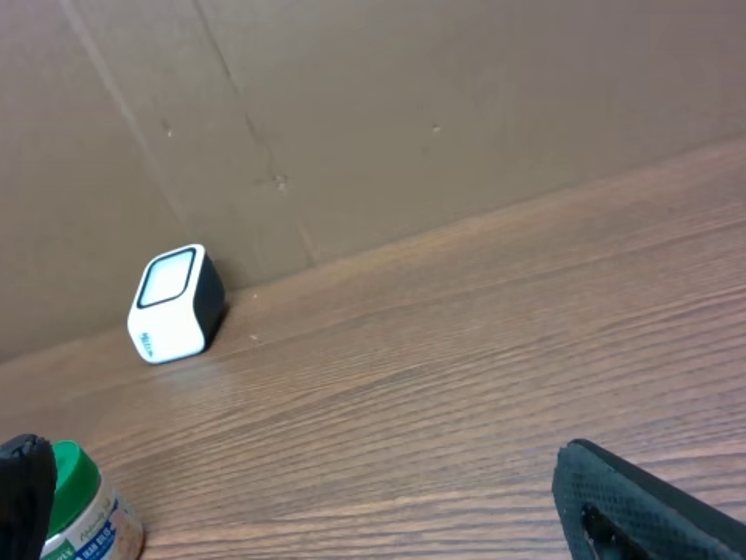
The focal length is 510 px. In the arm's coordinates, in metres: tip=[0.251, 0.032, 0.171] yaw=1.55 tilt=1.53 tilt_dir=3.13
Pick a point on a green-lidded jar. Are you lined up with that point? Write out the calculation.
Green-lidded jar: pixel (94, 528)
Spot straight below the gripper: below the image
Offset right in the image ≈ -0.205 m
Offset up in the image ≈ 0.138 m
Image right, in the arm's axes = (cos(yaw), sin(yaw)) = (cos(1.55), sin(1.55)) = (0.021, 1.000)
Image up, in the arm's axes = (-sin(yaw), cos(yaw)) = (-1.000, 0.021)
Move = offset right * image right + offset up * image up = -0.205 * (0.021, 1.000) + 0.138 * (-1.000, 0.021) = (-0.142, -0.202) m
New position = tip + move = (0.251, 0.032) + (-0.142, -0.202) = (0.109, -0.170) m
Distance to move = sqrt((-0.142)^2 + (-0.202)^2) = 0.247 m
Lined up (within 0.02 m)? 0.247 >= 0.02, so no
